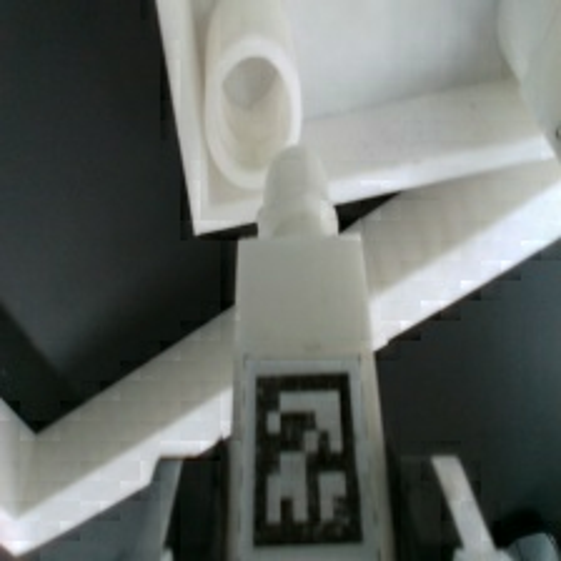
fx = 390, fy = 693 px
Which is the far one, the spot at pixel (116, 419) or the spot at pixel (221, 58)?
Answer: the spot at pixel (116, 419)
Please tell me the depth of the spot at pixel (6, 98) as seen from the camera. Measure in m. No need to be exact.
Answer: approximately 0.15m
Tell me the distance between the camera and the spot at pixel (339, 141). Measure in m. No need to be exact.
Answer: approximately 0.16m
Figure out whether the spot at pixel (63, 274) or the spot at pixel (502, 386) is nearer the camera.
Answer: the spot at pixel (63, 274)
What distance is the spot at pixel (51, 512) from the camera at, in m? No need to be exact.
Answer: approximately 0.21m
